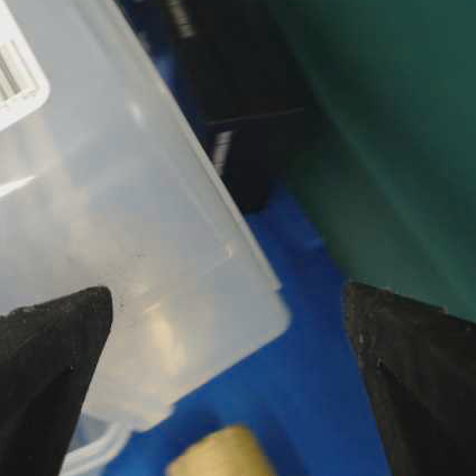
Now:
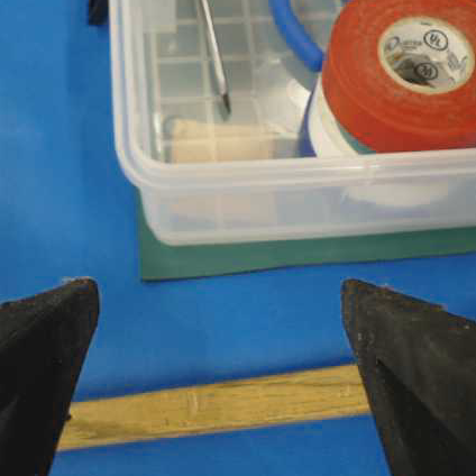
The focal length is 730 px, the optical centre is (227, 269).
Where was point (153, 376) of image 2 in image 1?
out of view
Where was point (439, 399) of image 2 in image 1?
on the gripper
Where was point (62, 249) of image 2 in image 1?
out of view
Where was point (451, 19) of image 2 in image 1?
hidden
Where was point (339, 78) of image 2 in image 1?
out of view
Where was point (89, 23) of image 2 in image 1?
out of view
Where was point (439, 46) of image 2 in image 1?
hidden
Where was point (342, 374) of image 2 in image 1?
out of view
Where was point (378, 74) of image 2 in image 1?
out of view
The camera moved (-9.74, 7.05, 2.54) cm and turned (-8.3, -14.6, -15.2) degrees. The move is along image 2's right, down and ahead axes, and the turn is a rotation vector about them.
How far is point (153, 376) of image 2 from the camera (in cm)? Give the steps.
Same point in image 1: out of view, so can't triangulate
Estimated depth ~ 30.7 cm
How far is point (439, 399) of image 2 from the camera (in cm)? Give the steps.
Same point in image 1: it moves with the camera, so can't triangulate
Estimated depth ~ 10.1 cm
